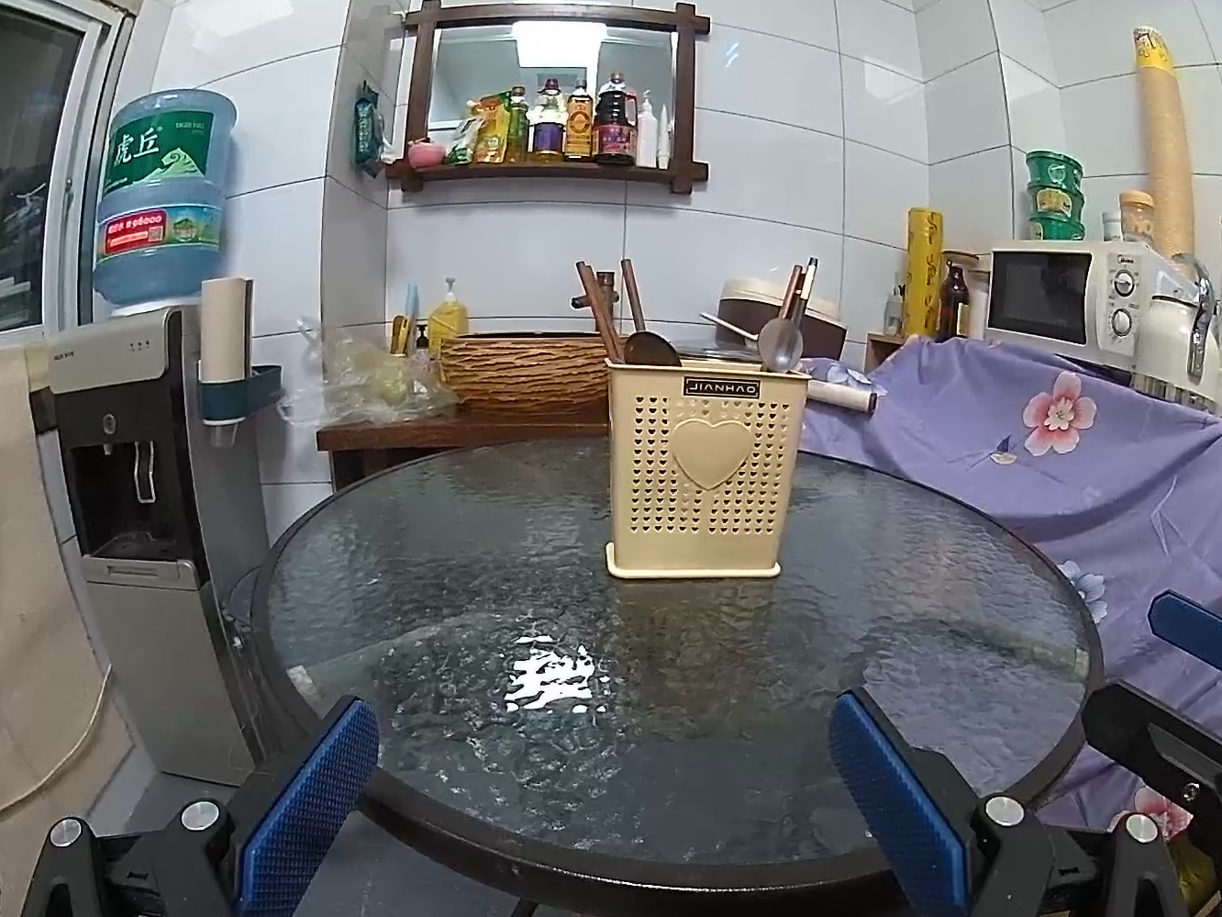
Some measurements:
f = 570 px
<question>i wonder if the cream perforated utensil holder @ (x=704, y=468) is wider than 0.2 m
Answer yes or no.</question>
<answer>no</answer>
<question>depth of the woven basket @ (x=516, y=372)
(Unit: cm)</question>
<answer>about 94.5 cm</answer>
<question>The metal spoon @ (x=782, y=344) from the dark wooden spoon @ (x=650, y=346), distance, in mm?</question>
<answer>about 103 mm</answer>
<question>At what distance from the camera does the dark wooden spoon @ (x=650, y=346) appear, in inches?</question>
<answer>about 14.5 in</answer>
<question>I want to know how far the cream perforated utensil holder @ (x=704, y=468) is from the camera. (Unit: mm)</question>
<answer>about 386 mm</answer>
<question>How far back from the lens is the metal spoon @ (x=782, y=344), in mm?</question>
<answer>about 389 mm</answer>
